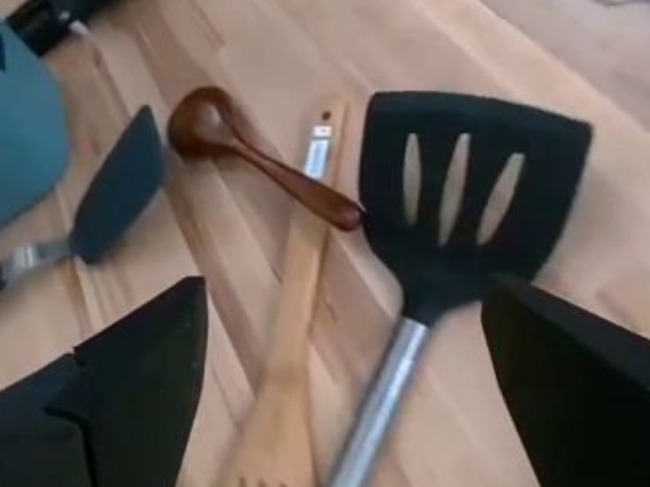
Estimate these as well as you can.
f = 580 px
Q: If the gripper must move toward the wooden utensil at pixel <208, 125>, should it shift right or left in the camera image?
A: Left.
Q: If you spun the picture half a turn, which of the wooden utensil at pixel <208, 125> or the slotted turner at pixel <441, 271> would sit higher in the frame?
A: The slotted turner.
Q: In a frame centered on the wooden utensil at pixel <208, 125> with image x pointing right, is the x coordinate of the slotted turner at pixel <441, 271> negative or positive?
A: Positive.
